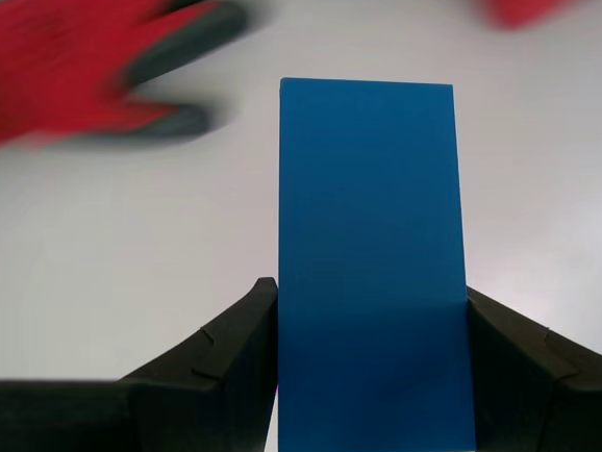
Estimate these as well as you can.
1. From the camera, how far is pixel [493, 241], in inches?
Close to 14.0in.
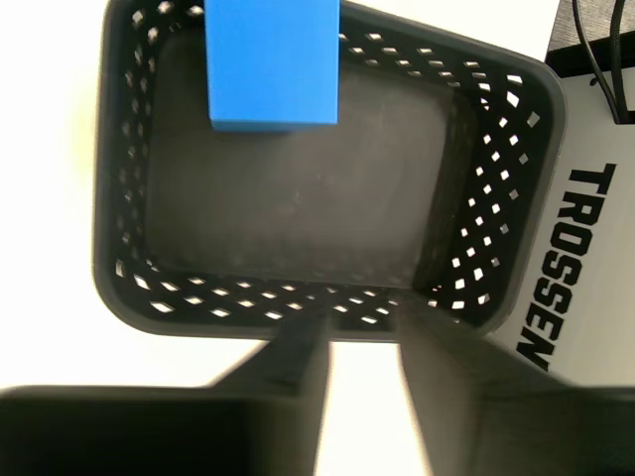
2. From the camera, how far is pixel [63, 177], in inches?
Close to 7.5in.
